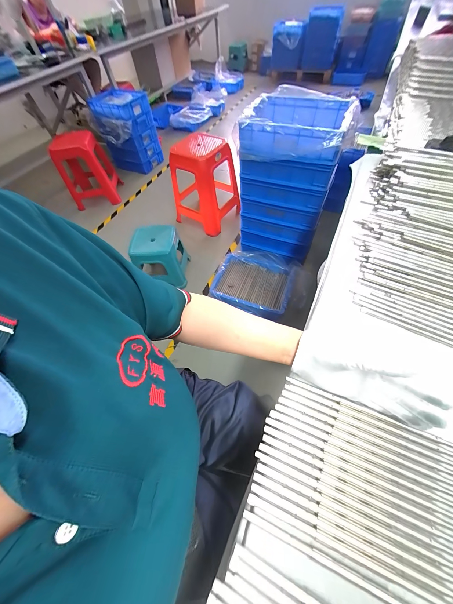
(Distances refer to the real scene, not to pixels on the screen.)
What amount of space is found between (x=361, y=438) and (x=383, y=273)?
27.2 centimetres

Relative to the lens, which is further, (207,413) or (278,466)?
(207,413)

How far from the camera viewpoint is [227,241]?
1821 millimetres

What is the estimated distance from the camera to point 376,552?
217 millimetres

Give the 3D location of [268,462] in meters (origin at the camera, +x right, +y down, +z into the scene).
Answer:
(0.049, 0.189, 0.259)

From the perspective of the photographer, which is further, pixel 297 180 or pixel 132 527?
pixel 297 180

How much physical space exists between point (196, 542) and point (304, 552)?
6.93 inches

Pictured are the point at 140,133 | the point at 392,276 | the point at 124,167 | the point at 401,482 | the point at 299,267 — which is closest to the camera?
the point at 401,482

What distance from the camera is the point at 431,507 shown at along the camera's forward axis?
23.4 cm

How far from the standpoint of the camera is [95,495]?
0.436 ft

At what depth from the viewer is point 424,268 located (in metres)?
0.380

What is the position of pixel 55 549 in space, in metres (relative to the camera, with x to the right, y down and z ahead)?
(-0.093, 0.134, 0.119)

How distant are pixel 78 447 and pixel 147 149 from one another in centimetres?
256.6

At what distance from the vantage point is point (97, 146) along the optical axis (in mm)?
1906

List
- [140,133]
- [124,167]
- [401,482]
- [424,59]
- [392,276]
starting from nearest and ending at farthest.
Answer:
[401,482]
[392,276]
[424,59]
[140,133]
[124,167]

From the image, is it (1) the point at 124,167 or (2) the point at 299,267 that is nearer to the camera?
(2) the point at 299,267

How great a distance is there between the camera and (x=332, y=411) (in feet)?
0.935

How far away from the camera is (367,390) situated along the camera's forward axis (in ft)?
0.890

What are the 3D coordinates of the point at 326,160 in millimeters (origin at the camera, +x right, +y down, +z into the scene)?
(372, -528, 821)

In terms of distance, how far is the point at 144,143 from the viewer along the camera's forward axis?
2.038m

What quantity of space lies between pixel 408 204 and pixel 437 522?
498mm

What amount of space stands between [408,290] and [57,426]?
1.571ft

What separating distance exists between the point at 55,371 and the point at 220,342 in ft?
0.700
